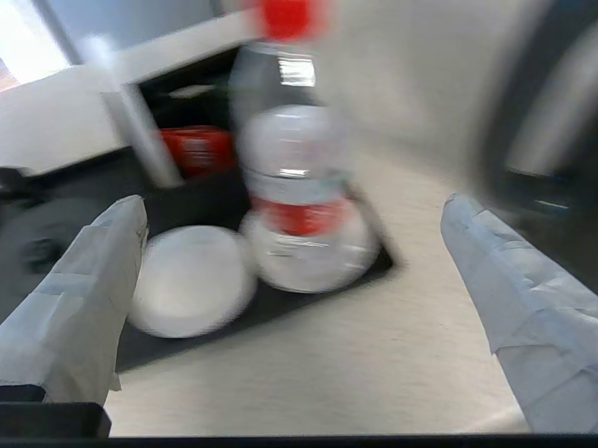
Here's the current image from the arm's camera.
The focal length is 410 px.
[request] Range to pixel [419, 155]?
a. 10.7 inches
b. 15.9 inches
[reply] b
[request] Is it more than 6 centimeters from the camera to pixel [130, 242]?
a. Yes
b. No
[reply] a
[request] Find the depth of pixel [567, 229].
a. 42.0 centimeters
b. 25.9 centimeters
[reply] b
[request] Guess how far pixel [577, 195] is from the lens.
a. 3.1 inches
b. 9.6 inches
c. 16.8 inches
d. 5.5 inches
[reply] b
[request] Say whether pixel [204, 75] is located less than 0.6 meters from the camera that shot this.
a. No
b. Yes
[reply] b
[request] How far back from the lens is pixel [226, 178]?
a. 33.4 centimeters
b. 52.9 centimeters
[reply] a
